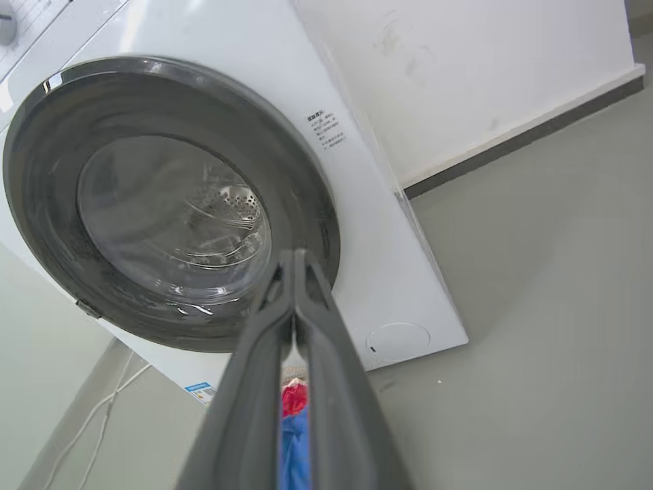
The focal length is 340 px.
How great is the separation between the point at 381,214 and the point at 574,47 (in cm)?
84.2

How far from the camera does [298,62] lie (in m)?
0.364

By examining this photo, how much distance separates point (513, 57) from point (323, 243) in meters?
0.825

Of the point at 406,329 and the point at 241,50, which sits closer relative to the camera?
the point at 241,50

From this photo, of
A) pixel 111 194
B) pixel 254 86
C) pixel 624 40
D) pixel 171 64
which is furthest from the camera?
pixel 624 40

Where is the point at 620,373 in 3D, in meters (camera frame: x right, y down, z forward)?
(0.434, 0.191, 0.526)

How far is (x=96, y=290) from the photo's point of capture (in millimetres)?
542

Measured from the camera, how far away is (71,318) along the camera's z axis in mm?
1213

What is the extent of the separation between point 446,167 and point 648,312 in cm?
61.9

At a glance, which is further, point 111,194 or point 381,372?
point 381,372

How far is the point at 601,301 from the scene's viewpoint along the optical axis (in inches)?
24.26

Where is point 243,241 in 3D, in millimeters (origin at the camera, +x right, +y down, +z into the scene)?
(-143, -6, 561)

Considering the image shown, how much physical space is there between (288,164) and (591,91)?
99.9 centimetres

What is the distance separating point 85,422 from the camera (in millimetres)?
1136

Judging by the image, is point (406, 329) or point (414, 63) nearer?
point (406, 329)

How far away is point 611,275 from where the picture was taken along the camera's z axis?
64.0 centimetres

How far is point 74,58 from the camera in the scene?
35.5 centimetres

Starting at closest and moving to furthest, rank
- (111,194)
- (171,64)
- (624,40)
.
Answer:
1. (171,64)
2. (111,194)
3. (624,40)

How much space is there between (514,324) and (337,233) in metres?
0.435

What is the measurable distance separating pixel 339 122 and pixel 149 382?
114.9cm

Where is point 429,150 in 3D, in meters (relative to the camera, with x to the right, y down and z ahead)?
(0.306, -0.284, 1.041)

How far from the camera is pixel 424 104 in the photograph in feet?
3.164

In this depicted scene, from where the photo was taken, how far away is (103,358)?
1295mm
